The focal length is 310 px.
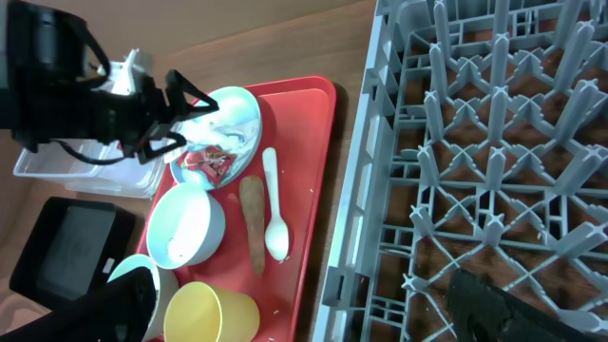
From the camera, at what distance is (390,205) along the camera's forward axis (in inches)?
13.10

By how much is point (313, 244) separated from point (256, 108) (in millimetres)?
220

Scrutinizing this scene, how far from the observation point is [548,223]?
258 mm

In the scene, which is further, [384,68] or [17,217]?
[17,217]

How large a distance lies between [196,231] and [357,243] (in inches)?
10.34

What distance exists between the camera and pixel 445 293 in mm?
279

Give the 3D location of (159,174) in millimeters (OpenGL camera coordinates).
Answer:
(-251, -7, -545)

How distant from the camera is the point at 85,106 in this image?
12.73 inches

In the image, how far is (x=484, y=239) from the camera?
0.255 m

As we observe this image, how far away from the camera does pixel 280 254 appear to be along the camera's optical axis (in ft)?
1.216

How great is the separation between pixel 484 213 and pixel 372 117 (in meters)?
0.138

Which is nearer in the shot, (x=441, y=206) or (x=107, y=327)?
(x=107, y=327)

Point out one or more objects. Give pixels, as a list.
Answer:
- grey dishwasher rack (495, 142)

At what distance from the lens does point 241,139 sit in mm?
476

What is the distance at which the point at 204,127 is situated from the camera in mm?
523

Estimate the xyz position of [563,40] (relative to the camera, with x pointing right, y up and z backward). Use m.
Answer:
(0.259, 0.128, -0.301)

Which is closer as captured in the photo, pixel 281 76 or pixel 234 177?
pixel 234 177

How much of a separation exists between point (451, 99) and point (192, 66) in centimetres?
51.6
